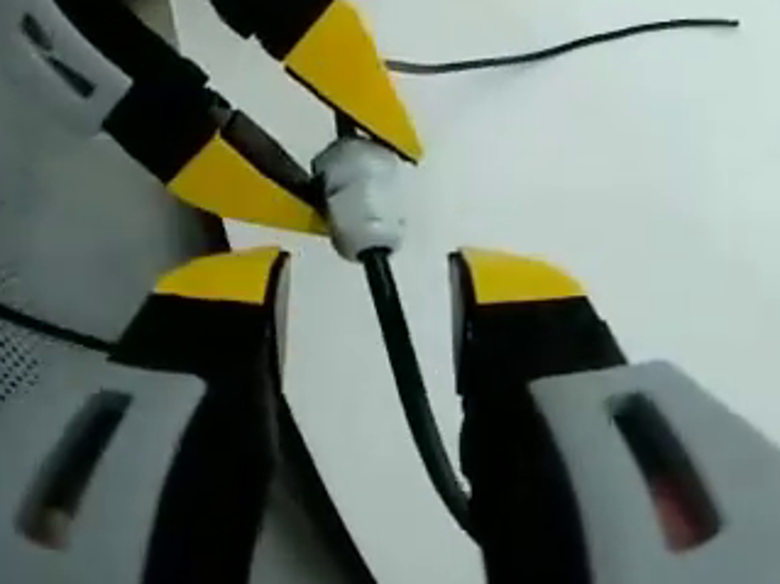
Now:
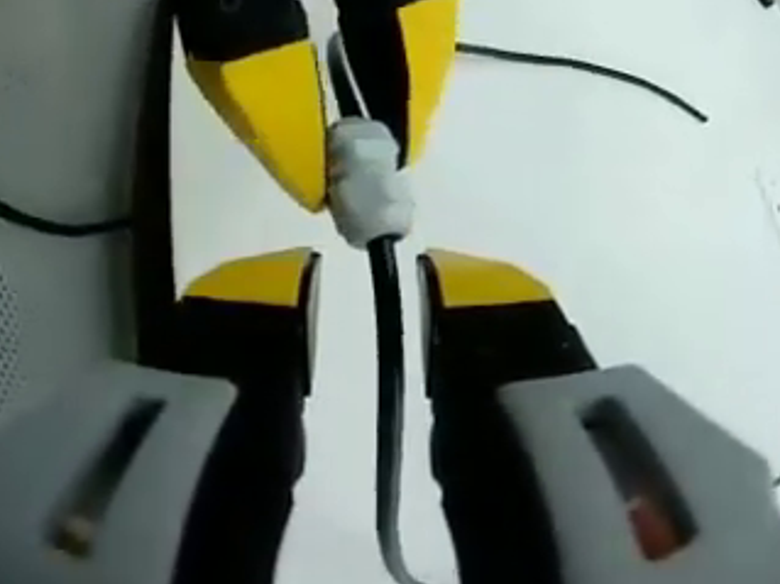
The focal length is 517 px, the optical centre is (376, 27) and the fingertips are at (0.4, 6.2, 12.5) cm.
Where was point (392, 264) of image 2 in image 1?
[388, 277]
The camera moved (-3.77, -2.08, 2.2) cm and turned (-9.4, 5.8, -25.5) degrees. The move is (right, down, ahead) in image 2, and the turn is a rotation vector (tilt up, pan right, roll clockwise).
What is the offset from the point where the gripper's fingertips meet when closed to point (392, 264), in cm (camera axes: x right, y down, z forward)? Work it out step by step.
In image 1: (388, 277)
Lens distortion: significant, but it mostly cancels in the depth
Without the rotation = (388, 277) rotated by (9.4, -5.8, 25.5) degrees = (252, 155)
Parallax in x = 252 − 392 = -140 px
Pixels from centre = 252 − 376 = -124 px
Depth = (focal length × move right − pixels from centre × move ahead) ÷ parallax = (517 × (-3.77) − (-124) × 2.2) ÷ (-140) = (-1949.09 − (-272.8)) ÷ (-140) = -1676.29 ÷ (-140) = 12.0 cm
Right of the camera ≈ 0.4 cm
Down from the camera ≈ 5.9 cm
From the fingertips = (right, down, depth) − fingertips = (0.4, 5.9, 12.0) − (0.4, 6.2, 12.5) = (0.0, -0.3, -0.5) cm
Would closing now pinch that exact spot? yes
